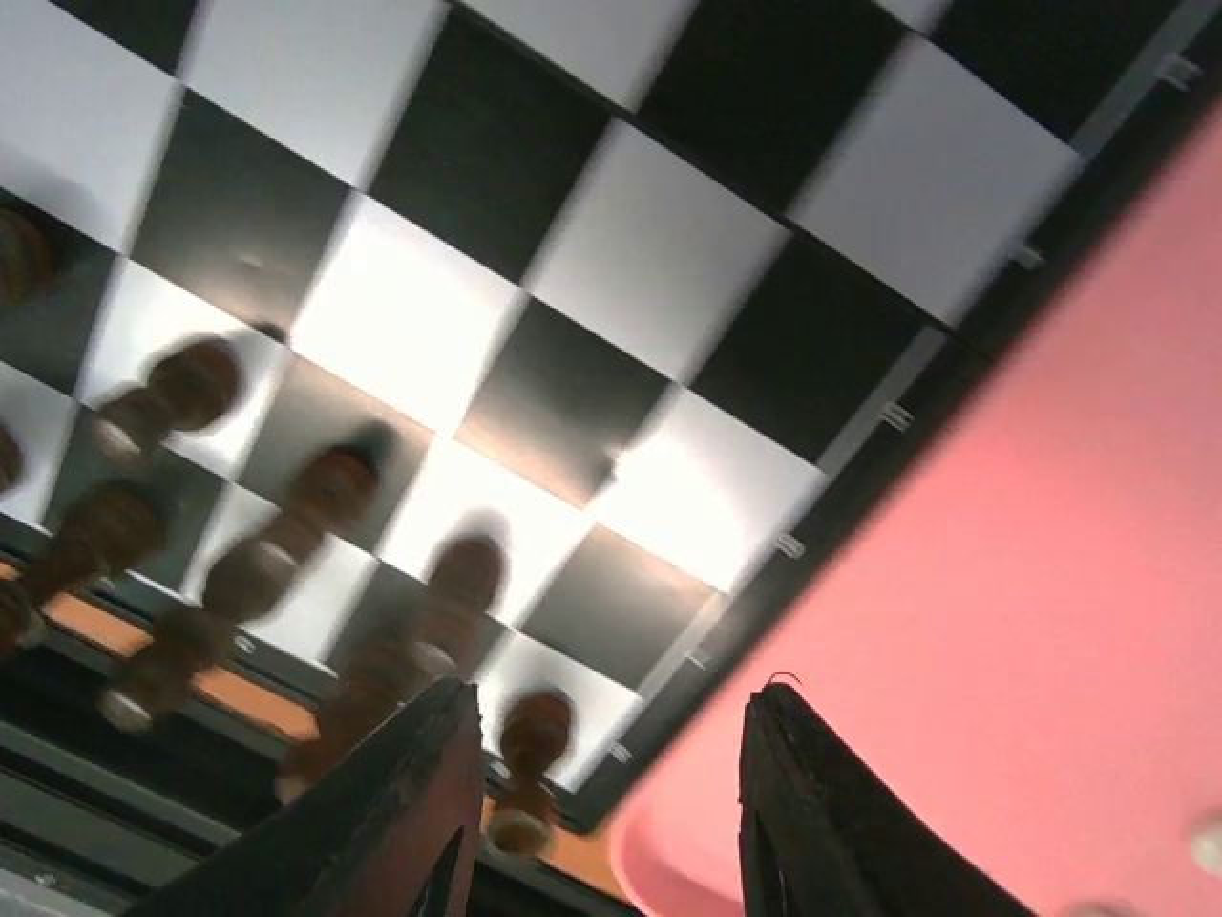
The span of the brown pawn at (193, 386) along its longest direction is 28 millimetres.
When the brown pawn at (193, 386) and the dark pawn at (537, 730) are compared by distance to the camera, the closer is the brown pawn.
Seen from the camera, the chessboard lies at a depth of 126 millimetres.
